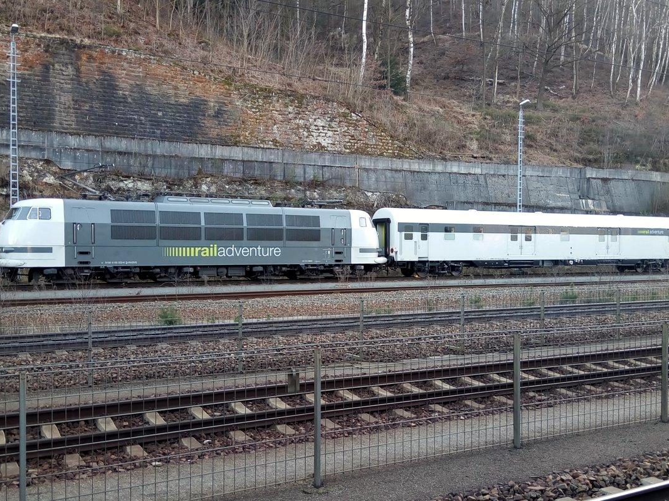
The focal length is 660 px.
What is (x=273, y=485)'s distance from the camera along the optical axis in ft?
22.7

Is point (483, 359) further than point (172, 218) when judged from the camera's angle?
No

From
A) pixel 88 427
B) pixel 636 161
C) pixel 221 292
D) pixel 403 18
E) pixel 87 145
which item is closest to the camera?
pixel 88 427

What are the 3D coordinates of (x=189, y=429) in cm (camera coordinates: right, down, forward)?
(-156, 193, 707)

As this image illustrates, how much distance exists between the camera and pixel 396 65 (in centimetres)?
5469

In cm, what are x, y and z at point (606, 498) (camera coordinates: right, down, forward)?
(234, 213, 573)

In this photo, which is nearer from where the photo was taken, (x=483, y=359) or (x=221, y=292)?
(x=483, y=359)

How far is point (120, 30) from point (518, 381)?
131ft

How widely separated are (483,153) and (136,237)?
102 ft

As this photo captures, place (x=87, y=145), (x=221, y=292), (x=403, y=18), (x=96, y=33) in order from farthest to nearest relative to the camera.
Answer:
(x=403, y=18) → (x=96, y=33) → (x=87, y=145) → (x=221, y=292)

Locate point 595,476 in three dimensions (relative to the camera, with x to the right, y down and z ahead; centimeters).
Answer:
(277, 240, 707)

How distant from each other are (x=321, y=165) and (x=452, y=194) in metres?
8.51

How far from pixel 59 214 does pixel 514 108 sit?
48.1 metres

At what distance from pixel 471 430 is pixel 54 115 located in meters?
32.0

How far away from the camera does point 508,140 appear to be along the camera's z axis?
52392 millimetres

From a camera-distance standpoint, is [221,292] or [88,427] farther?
[221,292]

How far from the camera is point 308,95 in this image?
42.3 meters

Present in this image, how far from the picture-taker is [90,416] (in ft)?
26.3

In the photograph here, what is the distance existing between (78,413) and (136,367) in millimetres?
3413

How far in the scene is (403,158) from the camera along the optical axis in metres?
41.0

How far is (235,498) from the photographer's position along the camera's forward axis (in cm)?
656

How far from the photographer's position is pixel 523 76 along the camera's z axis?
71.3 m

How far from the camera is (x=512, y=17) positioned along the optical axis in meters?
73.2
